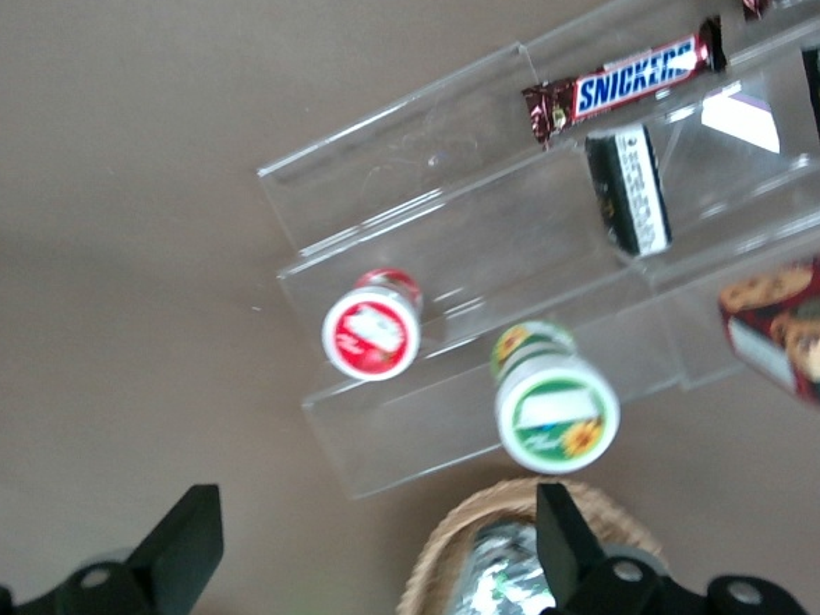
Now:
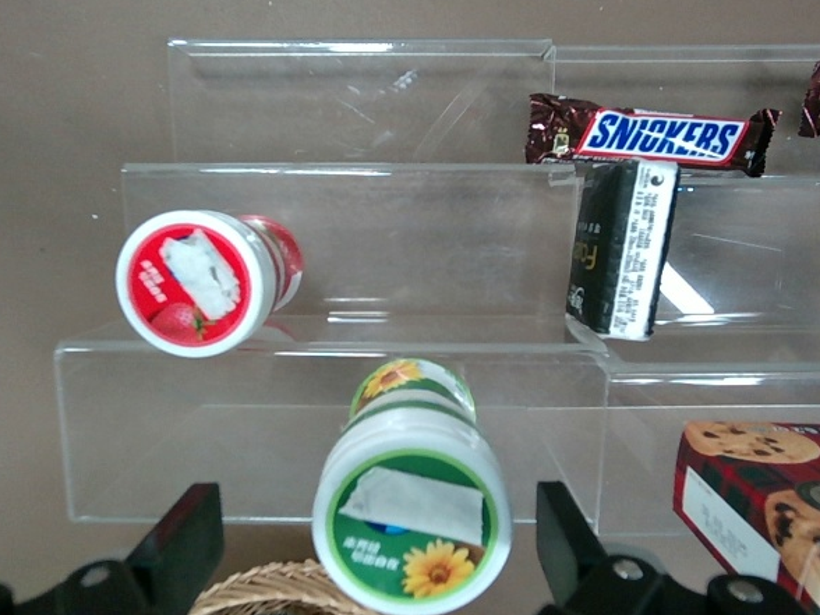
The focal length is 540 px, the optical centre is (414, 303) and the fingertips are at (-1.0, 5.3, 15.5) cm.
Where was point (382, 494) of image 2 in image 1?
[535, 410]
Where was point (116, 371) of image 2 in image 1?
[345, 403]
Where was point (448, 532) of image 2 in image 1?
[578, 415]
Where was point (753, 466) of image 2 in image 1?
[763, 307]
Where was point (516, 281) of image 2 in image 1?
[566, 235]
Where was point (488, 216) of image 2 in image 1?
[529, 201]
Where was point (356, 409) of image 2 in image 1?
[497, 369]
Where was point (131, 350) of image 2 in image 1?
[351, 388]
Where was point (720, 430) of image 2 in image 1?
[742, 287]
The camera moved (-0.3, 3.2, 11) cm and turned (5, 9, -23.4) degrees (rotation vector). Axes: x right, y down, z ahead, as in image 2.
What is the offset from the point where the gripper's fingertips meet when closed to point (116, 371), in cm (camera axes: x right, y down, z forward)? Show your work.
In image 1: (345, 403)
Lens distortion: small
Corrected for the turn = (345, 403) rotated by (-5, -9, 23.4) degrees = (210, 401)
Disparity in x = 210 - 116 = 94 px
Pixels from centre = 210 - 414 = -204 px
Depth = (focal length * move right - pixels from centre * move ahead) / disparity = (540 * (-0.3) - (-204) * 11) / 94 = (-162 - (-2244)) / 94 = 2082 / 94 = 22.1 cm
Right of the camera ~ -12.4 cm
Down from the camera ~ 2.8 cm
Offset = (right, down, depth) - fingertips = (-12.4, 2.8, 22.1) - (-1.0, 5.3, 15.5) = (-11.4, -2.5, 6.6) cm
Between the fingers? no
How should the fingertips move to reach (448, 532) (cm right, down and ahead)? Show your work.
In image 1: (578, 415)
Lens distortion: small
Corrected for the turn = (578, 415) rotated by (-5, -9, 23.4) degrees = (428, 500)
Disparity in y = 500 - 532 = -32 px
Pixels from centre = 500 - 303 = 197 px
Depth = (focal length * move down - pixels from centre * move ahead) / disparity = (540 * 3.2 - 197 * 11) / (-32) = (1728 - 2167) / (-32) = -439 / (-32) = 13.7 cm
Right of the camera = (x - centre x) * depth / focal length = (448 - 414) * 13.7 / 540 = 0.9 cm
Down from the camera = (y - centre y) * depth / focal length = (532 - 303) * 13.7 / 540 = 5.8 cm
Offset = (right, down, depth) - fingertips = (0.9, 5.8, 13.7) - (-1.0, 5.3, 15.5) = (1.9, 0.5, -1.8) cm
Between the fingers? yes
